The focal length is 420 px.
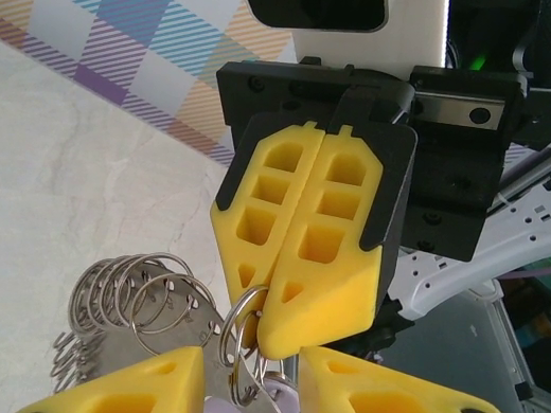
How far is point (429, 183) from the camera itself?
15.3 centimetres

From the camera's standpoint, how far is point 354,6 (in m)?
0.114

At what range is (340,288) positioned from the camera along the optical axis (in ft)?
0.343

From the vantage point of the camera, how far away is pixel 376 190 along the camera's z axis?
11.3cm

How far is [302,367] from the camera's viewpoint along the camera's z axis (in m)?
0.087

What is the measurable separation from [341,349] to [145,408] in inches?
19.08

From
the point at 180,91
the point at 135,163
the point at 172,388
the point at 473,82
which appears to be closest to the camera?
the point at 172,388

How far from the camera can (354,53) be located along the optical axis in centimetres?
14.7

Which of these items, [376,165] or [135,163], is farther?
[135,163]

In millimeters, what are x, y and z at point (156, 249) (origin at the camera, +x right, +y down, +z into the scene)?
(-150, 54, 514)

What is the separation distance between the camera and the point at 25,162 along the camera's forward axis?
18.84 inches

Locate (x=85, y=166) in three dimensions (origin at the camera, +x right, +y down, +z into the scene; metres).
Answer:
(-0.248, -0.052, 0.526)

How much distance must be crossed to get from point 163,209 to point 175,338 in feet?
1.528

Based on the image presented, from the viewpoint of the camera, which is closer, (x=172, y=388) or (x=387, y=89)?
(x=172, y=388)

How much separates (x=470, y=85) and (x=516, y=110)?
0.052ft

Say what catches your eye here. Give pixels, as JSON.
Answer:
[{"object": "thin silver ring-link chain", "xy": [132, 294]}]

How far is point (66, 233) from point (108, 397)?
43.7 cm

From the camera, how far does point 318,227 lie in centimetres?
11.2
